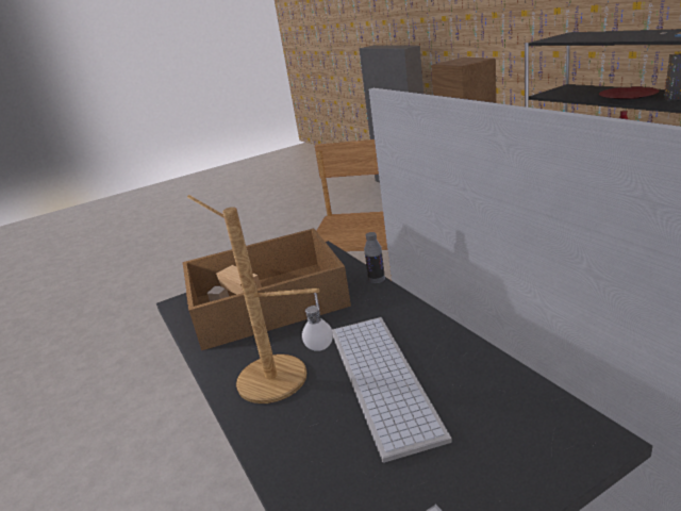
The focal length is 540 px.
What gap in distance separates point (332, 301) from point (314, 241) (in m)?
0.282

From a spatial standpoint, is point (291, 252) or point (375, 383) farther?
point (291, 252)

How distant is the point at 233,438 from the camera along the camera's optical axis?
1.066 m

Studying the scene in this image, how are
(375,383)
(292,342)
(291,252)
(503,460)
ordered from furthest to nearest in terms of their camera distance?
(291,252), (292,342), (375,383), (503,460)

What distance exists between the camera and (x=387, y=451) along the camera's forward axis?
95.8 cm

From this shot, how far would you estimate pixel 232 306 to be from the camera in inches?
52.72

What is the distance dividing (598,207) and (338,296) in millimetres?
655

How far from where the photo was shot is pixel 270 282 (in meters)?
1.629

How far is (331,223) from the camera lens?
9.305 ft

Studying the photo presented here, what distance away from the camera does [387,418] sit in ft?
3.374

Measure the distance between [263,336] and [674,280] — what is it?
822mm

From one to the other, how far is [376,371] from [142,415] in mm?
1609

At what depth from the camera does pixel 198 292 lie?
160.8 centimetres

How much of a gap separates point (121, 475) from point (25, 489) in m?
0.378

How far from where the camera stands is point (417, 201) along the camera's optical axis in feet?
5.660

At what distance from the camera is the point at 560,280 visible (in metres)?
1.294

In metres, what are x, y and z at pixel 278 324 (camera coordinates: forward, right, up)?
(1.399, -0.161, -0.177)

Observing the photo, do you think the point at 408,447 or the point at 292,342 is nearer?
the point at 408,447

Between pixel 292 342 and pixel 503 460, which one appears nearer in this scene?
pixel 503 460

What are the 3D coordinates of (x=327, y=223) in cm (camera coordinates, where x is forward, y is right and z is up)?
(284.5, -7.0, 17.0)

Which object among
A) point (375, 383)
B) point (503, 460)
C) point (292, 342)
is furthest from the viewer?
point (292, 342)

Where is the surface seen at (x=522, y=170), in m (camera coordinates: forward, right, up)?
(1.282, 0.434, 0.201)

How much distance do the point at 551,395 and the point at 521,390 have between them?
0.182 feet
